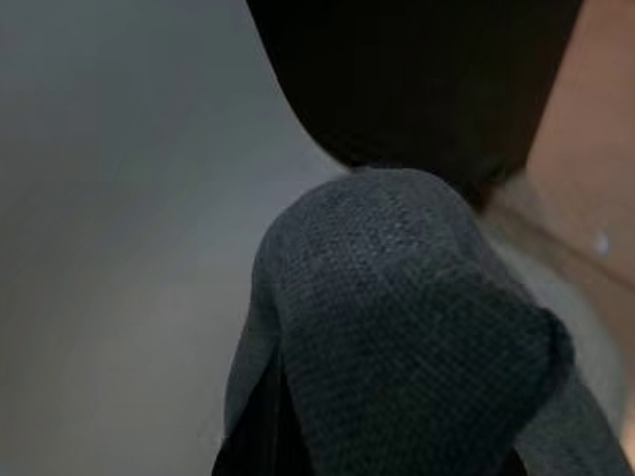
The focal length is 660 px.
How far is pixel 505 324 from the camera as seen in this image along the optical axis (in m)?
0.060

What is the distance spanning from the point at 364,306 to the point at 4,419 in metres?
0.408

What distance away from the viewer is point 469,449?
60 millimetres

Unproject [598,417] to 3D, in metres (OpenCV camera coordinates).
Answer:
(0.051, 0.033, 0.120)

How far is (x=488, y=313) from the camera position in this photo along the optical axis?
0.061 m

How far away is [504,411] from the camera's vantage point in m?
0.060

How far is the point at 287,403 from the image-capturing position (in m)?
0.072

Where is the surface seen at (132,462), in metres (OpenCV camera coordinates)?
(-0.126, 0.152, 0.438)

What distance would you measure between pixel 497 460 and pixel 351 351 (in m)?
0.017

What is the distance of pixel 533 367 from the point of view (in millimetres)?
59

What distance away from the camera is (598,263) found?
1.173 m

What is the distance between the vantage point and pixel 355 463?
6.3cm

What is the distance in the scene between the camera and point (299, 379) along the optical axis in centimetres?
6.8

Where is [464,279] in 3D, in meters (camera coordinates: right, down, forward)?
(0.014, 0.004, 0.064)
